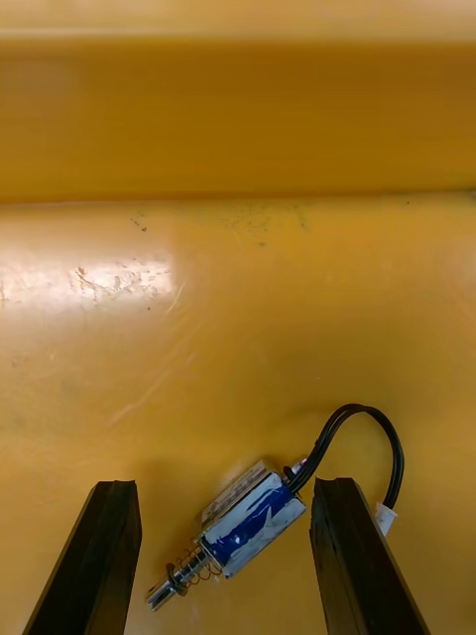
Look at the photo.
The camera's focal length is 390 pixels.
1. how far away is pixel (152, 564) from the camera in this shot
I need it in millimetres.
120 millimetres
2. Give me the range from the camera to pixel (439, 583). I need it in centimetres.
12.5 centimetres
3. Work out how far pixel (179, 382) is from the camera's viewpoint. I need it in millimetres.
124 millimetres
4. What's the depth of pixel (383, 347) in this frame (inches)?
5.1 inches
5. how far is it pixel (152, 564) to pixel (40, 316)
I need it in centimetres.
8.5 centimetres
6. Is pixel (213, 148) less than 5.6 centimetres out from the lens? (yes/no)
no
